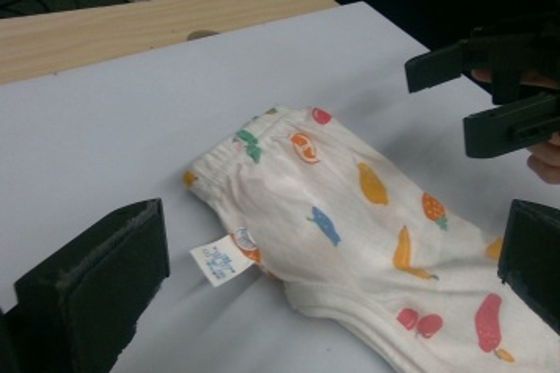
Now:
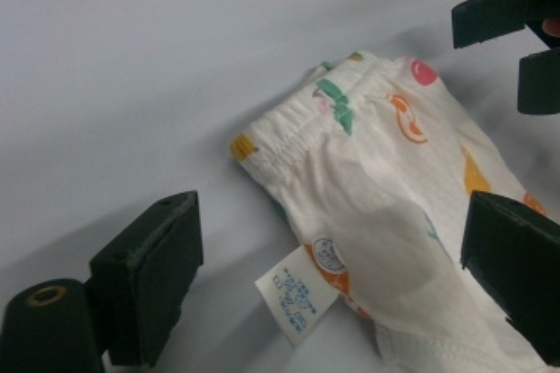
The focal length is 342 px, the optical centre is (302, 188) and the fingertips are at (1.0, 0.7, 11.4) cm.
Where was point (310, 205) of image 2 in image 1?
[233, 209]
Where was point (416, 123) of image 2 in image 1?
[312, 150]
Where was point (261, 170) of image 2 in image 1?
[201, 191]
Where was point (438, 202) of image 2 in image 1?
[335, 203]
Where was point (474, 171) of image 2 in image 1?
[372, 180]
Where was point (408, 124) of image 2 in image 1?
[302, 152]
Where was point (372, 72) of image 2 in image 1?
[279, 121]
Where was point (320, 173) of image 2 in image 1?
[236, 188]
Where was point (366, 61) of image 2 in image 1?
[278, 114]
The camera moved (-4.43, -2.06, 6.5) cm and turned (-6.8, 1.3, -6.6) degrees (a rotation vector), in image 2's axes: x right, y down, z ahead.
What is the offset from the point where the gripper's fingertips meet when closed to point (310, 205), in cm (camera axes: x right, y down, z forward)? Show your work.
Match in image 1: (233, 209)
Lens distortion: small
Without the rotation = (233, 209) rotated by (6.8, -1.3, 6.6) degrees = (225, 160)
Shift in x = 225 - 310 = -85 px
Pixels from centre = 225 - 302 = -77 px
Depth = (focal length * move right - pixels from centre * move ahead) / shift = (342 * (-4.43) - (-77) * 6.5) / (-85) = (-1515.06 - (-500.5)) / (-85) = -1014.56 / (-85) = 11.9 cm
Right of the camera = (x - centre x) * depth / focal length = (310 - 302) * 11.9 / 342 = 0.3 cm
Down from the camera = (y - centre y) * depth / focal length = (205 - 188) * 11.9 / 342 = 0.6 cm
From the fingertips = (right, down, depth) - fingertips = (0.3, 0.6, 11.9) - (1.0, 0.7, 11.4) = (-0.7, -0.1, 0.5) cm
Between the fingers? maybe
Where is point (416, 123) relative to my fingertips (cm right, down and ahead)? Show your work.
Match in image 1: (312, 150)
Lens distortion: small
Without the rotation = (312, 150) rotated by (6.8, -1.3, 6.6) degrees = (311, 109)
Shift in x = 311 - 416 = -105 px
Pixels from centre = 311 - 302 = 9 px
Depth = (focal length * move right - pixels from centre * move ahead) / shift = (342 * (-4.43) - 9 * 6.5) / (-105) = (-1515.06 - 58.5) / (-105) = -1573.56 / (-105) = 15.0 cm
Right of the camera = (x - centre x) * depth / focal length = (416 - 302) * 15.0 / 342 = 5.0 cm
Down from the camera = (y - centre y) * depth / focal length = (123 - 188) * 15.0 / 342 = -2.9 cm
From the fingertips = (right, down, depth) - fingertips = (5.0, -2.9, 15.0) - (1.0, 0.7, 11.4) = (4.0, -3.6, 3.6) cm
Between the fingers? no
